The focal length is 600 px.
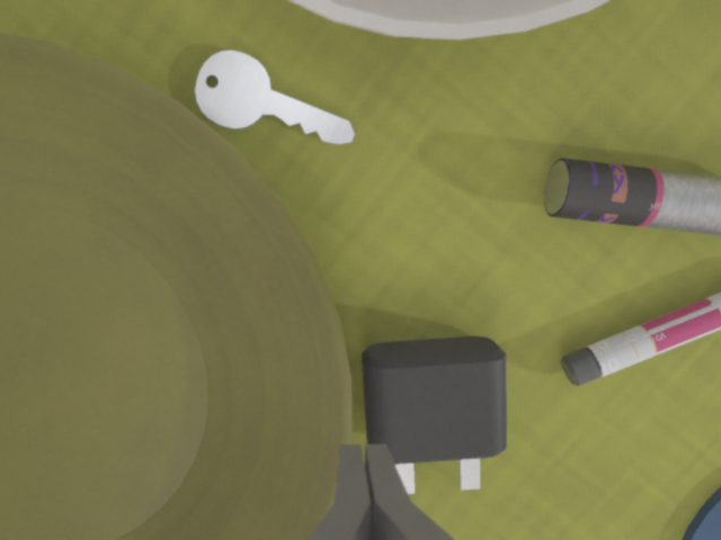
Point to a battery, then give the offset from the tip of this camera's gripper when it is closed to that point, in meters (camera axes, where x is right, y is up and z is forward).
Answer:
(661, 199), offset (0.088, 0.066, 0.054)

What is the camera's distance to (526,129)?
19.5 cm

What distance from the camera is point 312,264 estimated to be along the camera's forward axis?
0.566 ft

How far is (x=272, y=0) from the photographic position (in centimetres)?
18.1

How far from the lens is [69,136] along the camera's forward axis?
0.170 metres

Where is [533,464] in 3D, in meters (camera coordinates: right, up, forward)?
(0.061, -0.069, 0.219)

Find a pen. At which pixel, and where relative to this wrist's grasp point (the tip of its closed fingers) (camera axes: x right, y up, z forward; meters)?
(678, 327), offset (0.102, 0.026, 0.071)

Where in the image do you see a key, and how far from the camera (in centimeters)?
(257, 99), 18.2 centimeters

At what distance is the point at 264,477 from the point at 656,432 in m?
0.138

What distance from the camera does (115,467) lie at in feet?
0.662

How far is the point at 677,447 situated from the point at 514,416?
0.197 feet

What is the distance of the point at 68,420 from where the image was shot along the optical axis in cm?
19.7

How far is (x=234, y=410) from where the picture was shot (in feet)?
0.648

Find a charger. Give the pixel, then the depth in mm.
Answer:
(436, 403), 187 mm

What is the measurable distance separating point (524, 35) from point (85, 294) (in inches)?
6.37

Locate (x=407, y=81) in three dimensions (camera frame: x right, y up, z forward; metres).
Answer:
(0.014, 0.059, 0.189)

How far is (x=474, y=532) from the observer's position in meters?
0.222
